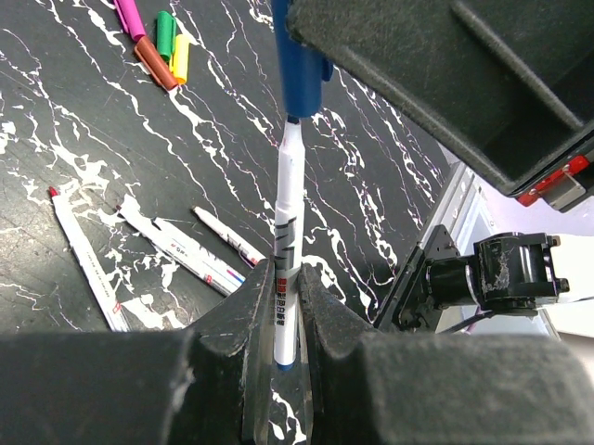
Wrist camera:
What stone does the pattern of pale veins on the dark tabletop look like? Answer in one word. Marble
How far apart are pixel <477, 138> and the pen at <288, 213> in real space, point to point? 6.2 cm
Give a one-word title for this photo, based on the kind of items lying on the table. Markers
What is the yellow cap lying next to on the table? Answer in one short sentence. It is lying next to a green cap and a brownish-red one.
